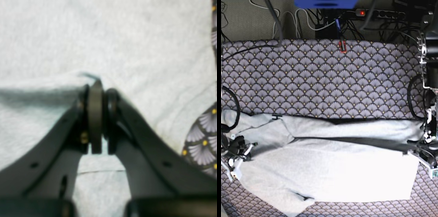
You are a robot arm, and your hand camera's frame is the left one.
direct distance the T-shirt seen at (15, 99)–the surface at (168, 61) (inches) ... 7.2
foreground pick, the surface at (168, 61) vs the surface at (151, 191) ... surface at (151, 191)
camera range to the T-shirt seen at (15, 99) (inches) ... 7.0
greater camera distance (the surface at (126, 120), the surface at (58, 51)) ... surface at (58, 51)
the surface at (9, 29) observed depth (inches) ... 7.2
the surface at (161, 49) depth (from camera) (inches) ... 7.9
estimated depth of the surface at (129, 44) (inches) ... 7.7
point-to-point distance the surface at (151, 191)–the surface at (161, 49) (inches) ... 7.0
